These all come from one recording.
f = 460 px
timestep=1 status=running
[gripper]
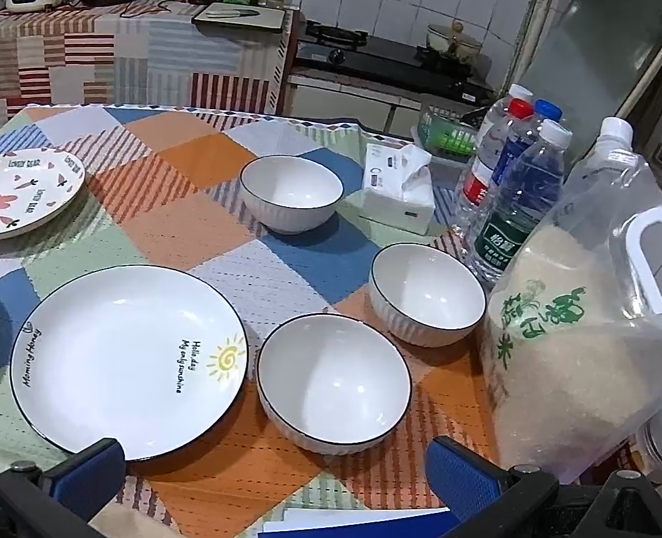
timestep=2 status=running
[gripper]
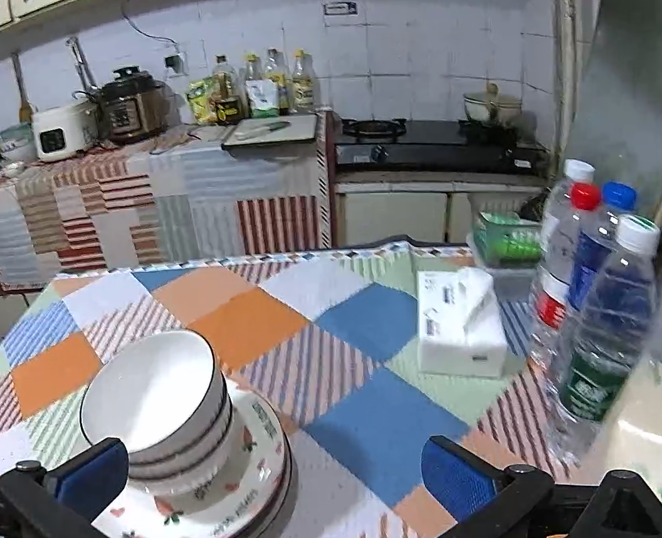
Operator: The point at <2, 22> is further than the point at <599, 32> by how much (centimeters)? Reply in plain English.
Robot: Relative to the camera, the point at <2, 22> is deeper than the point at <599, 32> by 32.2 cm.
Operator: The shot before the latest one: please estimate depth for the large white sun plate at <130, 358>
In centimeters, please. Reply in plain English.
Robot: Seen from the camera, the large white sun plate at <130, 358> lies at a depth of 36.8 cm.
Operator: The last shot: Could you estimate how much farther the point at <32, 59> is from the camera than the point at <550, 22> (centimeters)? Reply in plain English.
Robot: Taking the point at <550, 22> as the reference, the point at <32, 59> is farther away by 20.8 cm.
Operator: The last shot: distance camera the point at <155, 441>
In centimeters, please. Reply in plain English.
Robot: The camera is separated from the point at <155, 441> by 27.5 cm.
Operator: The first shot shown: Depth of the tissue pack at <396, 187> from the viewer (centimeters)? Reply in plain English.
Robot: From the look of it, the tissue pack at <396, 187> is 58.8 cm from the camera.
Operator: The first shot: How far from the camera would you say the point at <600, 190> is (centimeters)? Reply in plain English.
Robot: The depth at the point at <600, 190> is 34.6 cm.
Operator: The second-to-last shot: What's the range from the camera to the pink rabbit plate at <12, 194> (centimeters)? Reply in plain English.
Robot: The distance between the lens and the pink rabbit plate at <12, 194> is 50.3 cm.
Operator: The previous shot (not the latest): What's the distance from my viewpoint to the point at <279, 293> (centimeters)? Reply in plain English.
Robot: The range from the camera to the point at <279, 293> is 47.5 cm.
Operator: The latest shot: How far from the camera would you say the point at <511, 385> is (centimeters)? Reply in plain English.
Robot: The z-distance from the camera to the point at <511, 385> is 46.6 cm.
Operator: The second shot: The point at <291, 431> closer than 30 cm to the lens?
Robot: no
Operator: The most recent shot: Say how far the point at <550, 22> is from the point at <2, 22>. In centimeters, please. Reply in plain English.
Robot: The straight-line distance between the point at <550, 22> and the point at <2, 22> is 189.5 cm.
